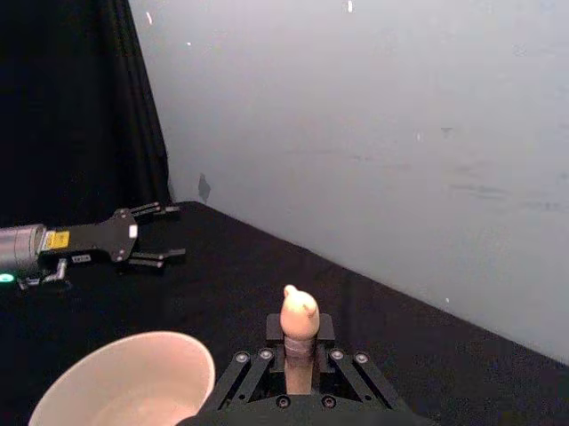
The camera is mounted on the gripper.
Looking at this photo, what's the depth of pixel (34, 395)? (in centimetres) 35.8
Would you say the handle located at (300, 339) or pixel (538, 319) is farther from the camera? pixel (538, 319)
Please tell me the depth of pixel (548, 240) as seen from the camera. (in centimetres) 32.7
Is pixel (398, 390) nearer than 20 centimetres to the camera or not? no
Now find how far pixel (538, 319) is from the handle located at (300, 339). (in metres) 0.338
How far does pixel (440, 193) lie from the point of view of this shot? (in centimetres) 39.8
